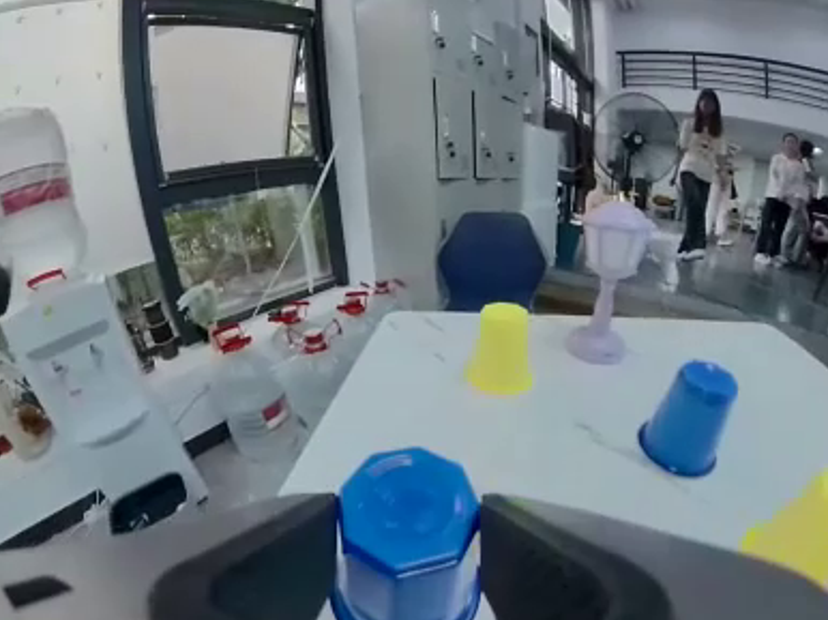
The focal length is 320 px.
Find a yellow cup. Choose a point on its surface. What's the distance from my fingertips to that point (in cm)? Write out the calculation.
Where the fingertips would meet: pixel (385, 488), depth ≈ 10.7 cm
Yellow cup: pixel (496, 372), depth ≈ 32.1 cm
Forward = object depth − fingertip depth = 32.1 − 10.7 = 21.4 cm
Right of the fingertips ≈ 10.0 cm
Down from the fingertips ≈ -1.6 cm
Straight-line distance = √(forward² + right² + down²) = √(21.4² + 10.0² + (-1.6)²) = 23.7 cm
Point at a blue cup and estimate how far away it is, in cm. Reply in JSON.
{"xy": [683, 432], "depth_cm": 20.0}
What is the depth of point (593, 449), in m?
0.24
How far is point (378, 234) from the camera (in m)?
1.60
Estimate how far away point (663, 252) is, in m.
2.87
